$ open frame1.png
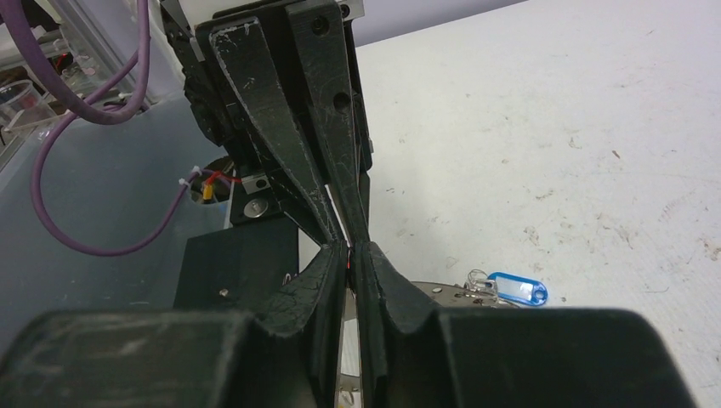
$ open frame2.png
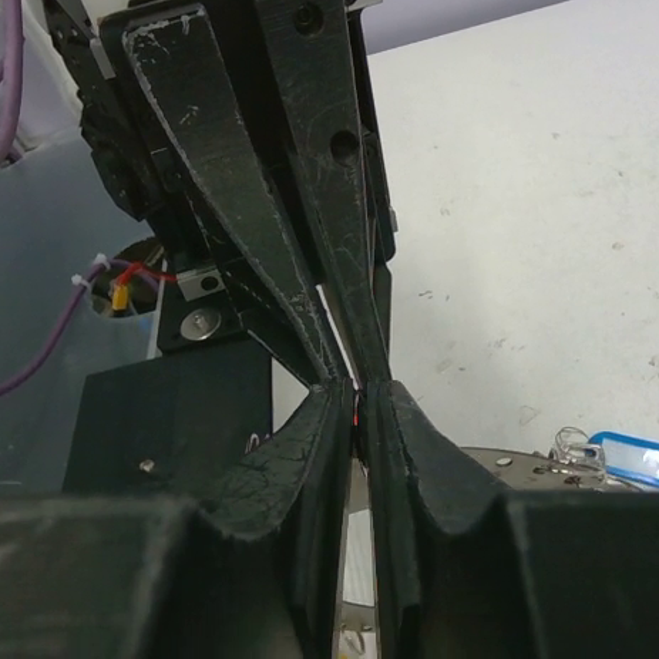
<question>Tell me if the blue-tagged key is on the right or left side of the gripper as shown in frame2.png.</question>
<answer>Right</answer>
